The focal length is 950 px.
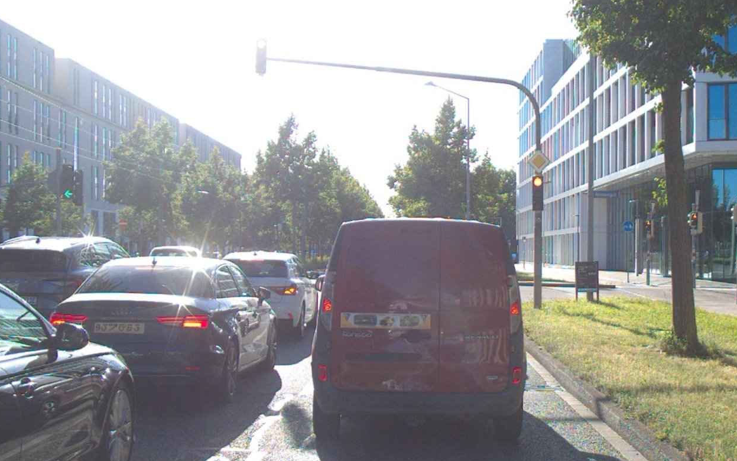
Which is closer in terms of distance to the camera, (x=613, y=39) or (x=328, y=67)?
(x=613, y=39)

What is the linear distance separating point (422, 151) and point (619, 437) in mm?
61131

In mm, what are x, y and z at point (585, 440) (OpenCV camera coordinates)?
(1832, 1692, 7939)

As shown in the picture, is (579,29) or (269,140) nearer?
(579,29)

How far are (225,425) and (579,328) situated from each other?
31.9ft

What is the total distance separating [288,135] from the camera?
228 feet

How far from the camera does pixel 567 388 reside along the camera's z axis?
1122cm

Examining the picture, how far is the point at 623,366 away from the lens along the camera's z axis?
1154 cm

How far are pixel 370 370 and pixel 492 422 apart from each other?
4.99 feet

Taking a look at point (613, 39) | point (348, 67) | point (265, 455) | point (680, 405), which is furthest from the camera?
point (348, 67)

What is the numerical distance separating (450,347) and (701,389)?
12.0 feet

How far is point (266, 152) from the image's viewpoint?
70.1m

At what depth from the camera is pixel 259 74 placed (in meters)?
23.5

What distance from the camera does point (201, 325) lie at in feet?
30.0

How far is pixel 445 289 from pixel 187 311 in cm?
283

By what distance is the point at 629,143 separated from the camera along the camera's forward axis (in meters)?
64.3

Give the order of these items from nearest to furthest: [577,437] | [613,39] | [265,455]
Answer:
[265,455], [577,437], [613,39]

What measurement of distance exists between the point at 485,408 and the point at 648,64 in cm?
743

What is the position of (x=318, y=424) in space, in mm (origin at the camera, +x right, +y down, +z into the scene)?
(-444, 1649, 8535)

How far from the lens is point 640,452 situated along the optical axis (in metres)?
7.38

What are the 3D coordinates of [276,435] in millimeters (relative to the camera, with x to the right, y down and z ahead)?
(-758, 1623, 7989)

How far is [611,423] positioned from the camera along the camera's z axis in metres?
8.76

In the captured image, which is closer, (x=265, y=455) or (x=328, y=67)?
(x=265, y=455)
